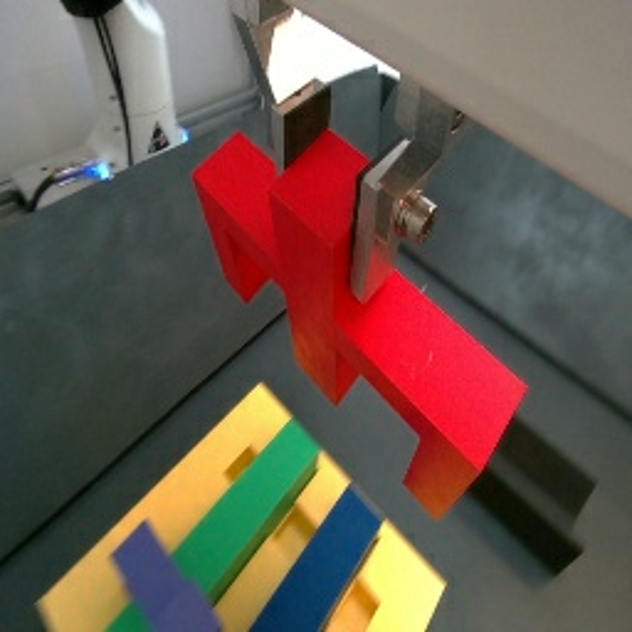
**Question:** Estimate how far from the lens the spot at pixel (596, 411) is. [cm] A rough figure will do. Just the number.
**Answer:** 51

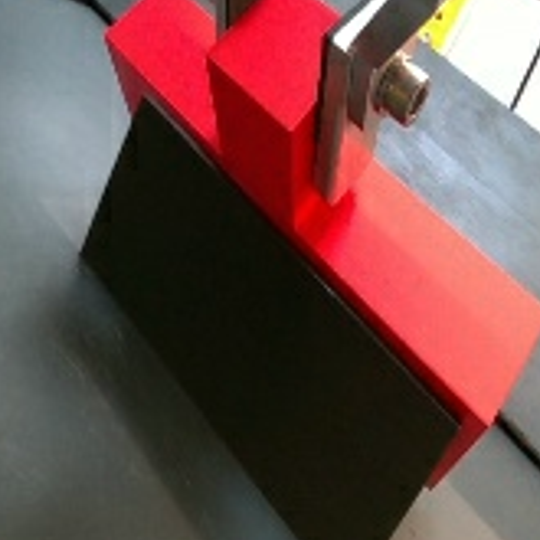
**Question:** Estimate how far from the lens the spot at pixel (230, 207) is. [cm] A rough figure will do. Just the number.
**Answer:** 15

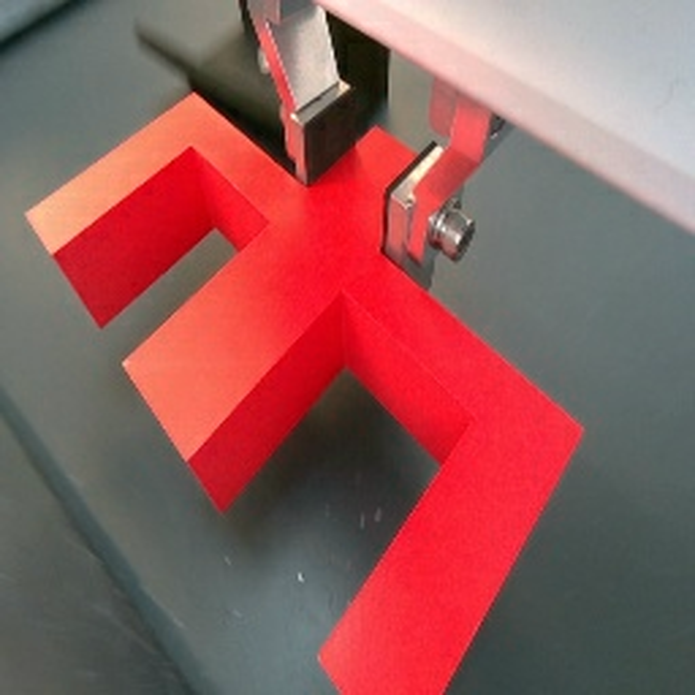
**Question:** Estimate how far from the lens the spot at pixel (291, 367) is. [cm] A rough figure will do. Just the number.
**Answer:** 13

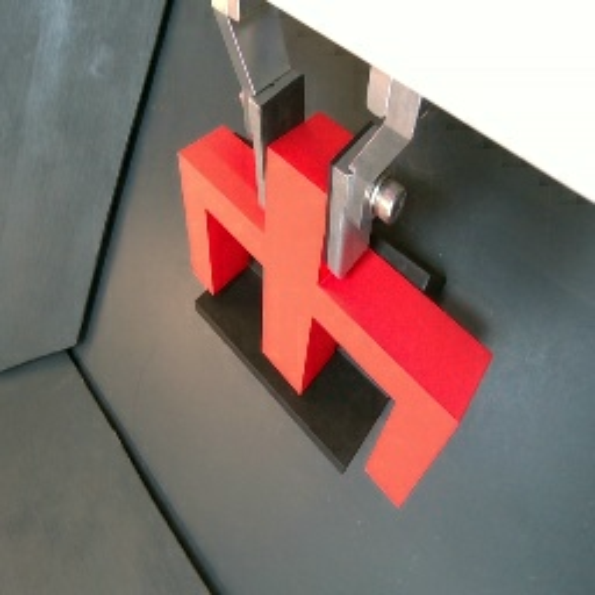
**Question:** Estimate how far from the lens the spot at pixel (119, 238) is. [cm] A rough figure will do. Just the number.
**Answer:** 33

